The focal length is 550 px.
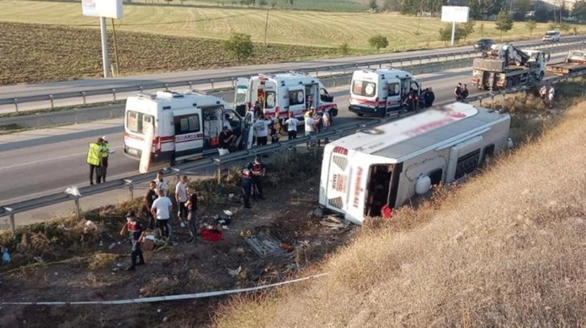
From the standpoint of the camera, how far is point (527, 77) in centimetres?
3669

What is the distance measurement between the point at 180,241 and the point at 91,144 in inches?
170

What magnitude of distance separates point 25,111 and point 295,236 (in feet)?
55.6

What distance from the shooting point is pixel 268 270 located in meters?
12.2

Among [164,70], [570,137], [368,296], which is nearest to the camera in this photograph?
[368,296]

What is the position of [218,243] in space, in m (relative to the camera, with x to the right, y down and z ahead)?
(-1.76, 1.88, 13.06)

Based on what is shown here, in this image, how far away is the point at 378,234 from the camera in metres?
12.2

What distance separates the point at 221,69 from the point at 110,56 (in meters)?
16.1

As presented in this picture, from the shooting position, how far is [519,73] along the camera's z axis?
1394 inches

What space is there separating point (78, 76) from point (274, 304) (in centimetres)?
3633

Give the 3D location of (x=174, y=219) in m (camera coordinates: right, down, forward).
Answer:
(-3.00, 1.41, 14.06)

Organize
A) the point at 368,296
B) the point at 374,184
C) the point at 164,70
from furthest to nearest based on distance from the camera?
1. the point at 164,70
2. the point at 374,184
3. the point at 368,296

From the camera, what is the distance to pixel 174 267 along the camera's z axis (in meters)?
11.9

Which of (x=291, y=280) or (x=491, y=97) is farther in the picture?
(x=491, y=97)

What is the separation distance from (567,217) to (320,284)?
15.6ft

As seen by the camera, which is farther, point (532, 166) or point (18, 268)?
point (532, 166)

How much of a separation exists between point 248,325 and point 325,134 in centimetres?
1090

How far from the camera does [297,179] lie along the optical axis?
57.8 feet

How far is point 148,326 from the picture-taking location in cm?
999

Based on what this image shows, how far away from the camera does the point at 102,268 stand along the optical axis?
1159 centimetres

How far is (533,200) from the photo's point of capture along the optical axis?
1118 cm

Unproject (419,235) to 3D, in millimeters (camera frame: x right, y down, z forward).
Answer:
(2443, 1390, 10734)

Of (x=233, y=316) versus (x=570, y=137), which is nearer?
(x=233, y=316)
